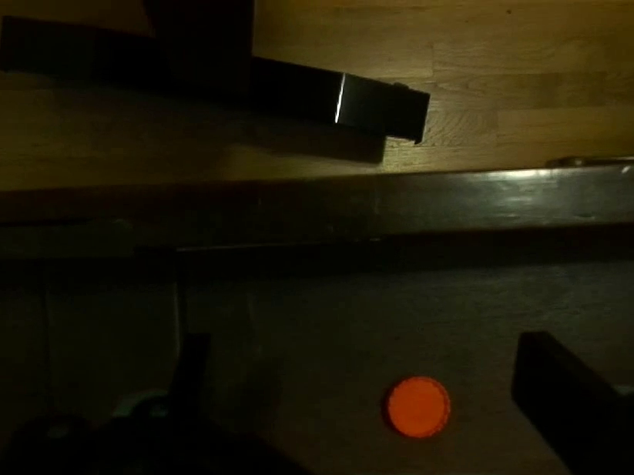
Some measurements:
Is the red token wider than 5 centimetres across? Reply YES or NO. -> NO
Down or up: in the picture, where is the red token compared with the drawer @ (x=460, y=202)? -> down
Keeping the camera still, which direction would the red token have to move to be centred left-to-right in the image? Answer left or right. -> left
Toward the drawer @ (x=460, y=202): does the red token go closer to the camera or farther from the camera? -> closer
